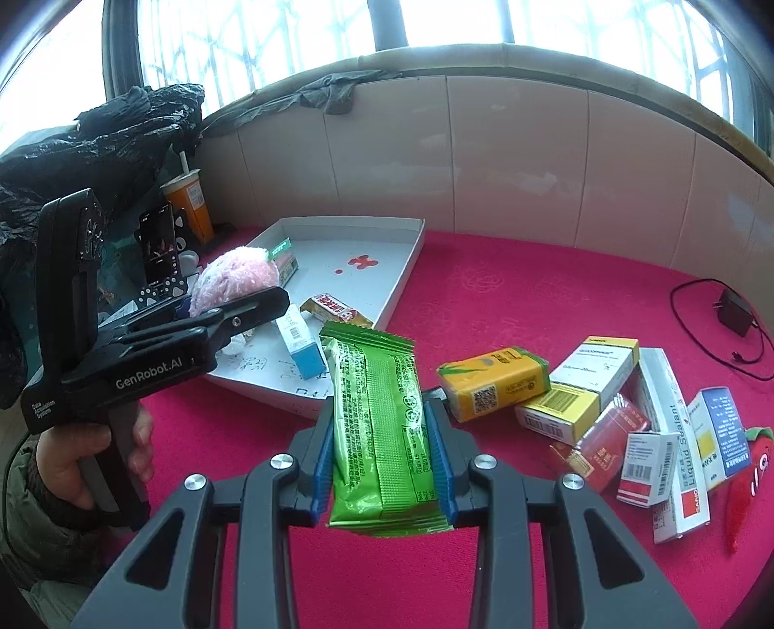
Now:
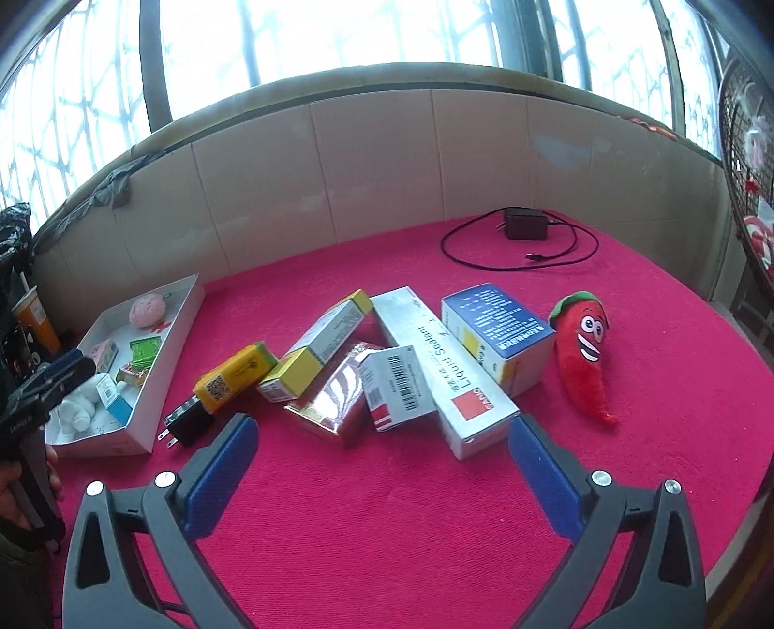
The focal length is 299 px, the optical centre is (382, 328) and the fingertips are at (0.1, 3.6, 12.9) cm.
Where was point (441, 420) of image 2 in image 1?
[666, 508]
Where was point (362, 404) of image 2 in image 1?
[618, 469]
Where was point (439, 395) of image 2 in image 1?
[676, 487]
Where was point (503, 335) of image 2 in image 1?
[730, 452]
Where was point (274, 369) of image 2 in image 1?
[548, 398]
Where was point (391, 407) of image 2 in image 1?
[652, 490]
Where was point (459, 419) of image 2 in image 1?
[681, 515]
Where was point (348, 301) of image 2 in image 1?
[627, 349]
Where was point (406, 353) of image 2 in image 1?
[675, 441]
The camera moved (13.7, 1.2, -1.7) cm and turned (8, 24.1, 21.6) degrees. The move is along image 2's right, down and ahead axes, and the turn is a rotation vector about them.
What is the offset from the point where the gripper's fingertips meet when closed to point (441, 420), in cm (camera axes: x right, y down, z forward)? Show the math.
Match in image 1: (666, 508)
Lens distortion: too large to triangulate
Depth ≈ 18.4 cm
Right of the camera ≈ 3.8 cm
Down from the camera ≈ 5.9 cm
Offset = (right, down, depth) - fingertips = (3.8, 5.9, 18.4) - (0.1, 3.6, 12.9) = (3.7, 2.3, 5.5) cm
Between the fingers? no
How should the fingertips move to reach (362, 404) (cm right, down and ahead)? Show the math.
Match in image 1: (618, 469)
Lens distortion: too large to triangulate
Depth ≈ 20.9 cm
Right of the camera = (x - centre x) × depth / focal length = (362 - 382) × 20.9 / 299 = -1.4 cm
Down from the camera = (y - centre y) × depth / focal length = (404 - 328) × 20.9 / 299 = 5.3 cm
Offset = (right, down, depth) - fingertips = (-1.4, 5.3, 20.9) - (0.1, 3.6, 12.9) = (-1.5, 1.7, 8.0) cm
Between the fingers? no
